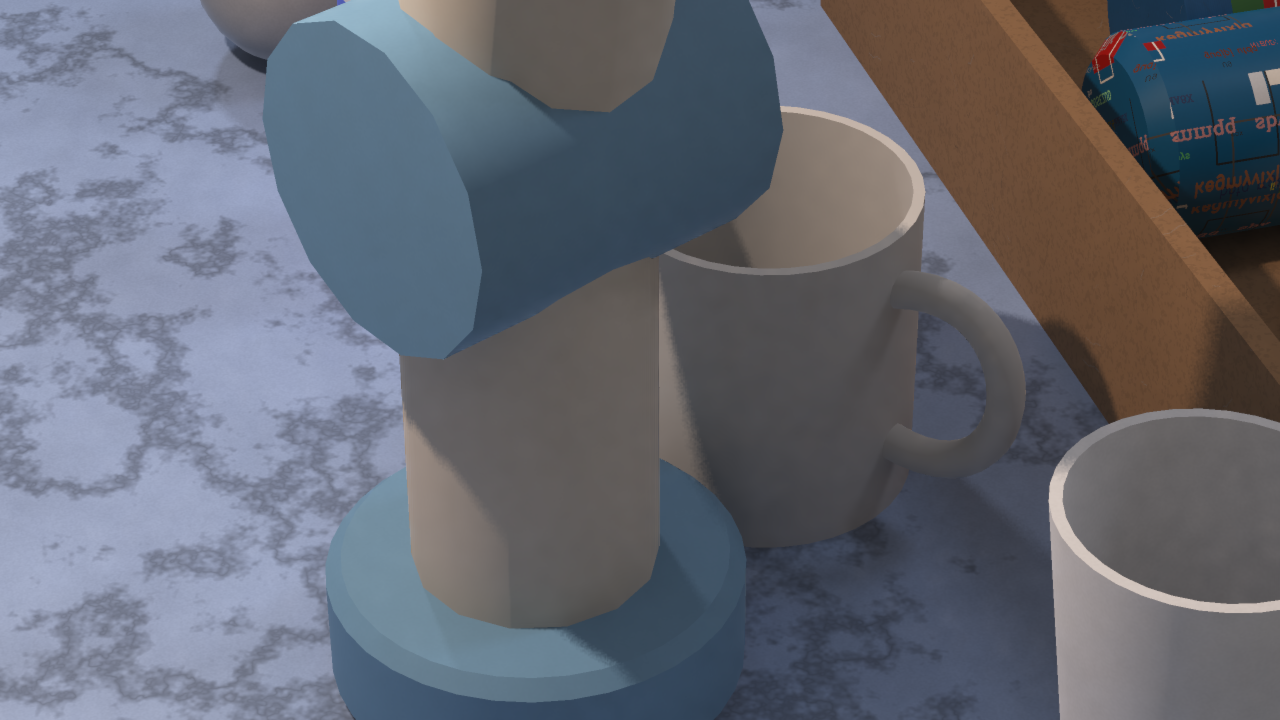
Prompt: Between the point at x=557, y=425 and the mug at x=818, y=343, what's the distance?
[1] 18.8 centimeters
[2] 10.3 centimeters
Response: [2]

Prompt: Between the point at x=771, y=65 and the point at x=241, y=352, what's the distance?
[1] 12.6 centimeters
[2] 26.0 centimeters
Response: [2]

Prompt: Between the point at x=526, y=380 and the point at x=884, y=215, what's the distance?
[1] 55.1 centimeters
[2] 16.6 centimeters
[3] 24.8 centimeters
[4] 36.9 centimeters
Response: [2]

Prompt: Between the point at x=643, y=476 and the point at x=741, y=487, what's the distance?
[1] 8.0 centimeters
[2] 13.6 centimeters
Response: [1]

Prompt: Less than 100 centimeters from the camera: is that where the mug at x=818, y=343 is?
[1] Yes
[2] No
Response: [1]

